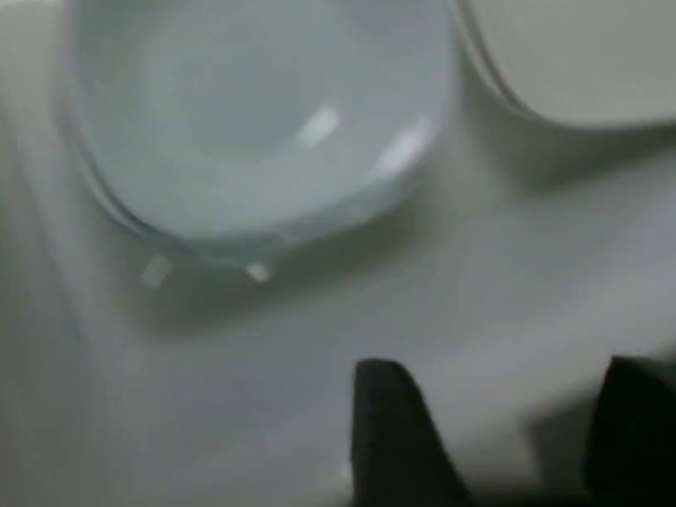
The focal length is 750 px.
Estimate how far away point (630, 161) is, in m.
0.315
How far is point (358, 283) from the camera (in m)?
0.298
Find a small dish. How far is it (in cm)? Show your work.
Pixel: (261, 48)
Opposite edges: (62, 86), (456, 86)
Apparent span = 456 - 62 = 394 px
Actual span ~ 12.7 cm
Depth = focal length * actual span / apparent span = 750 * 12.7 / 394 = 24.2 cm
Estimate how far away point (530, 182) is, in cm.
31.2
